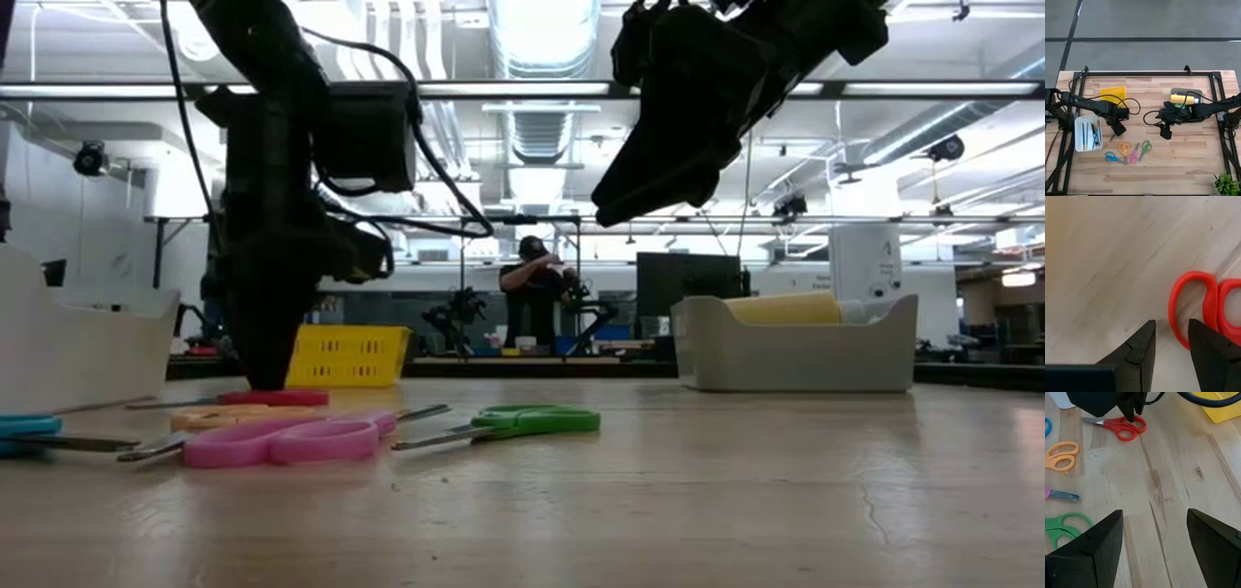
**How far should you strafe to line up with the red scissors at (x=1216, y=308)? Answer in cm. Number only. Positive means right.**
2.5

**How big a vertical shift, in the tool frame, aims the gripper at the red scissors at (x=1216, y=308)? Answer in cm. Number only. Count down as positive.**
-1.2

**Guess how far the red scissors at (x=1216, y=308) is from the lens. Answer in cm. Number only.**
10.5

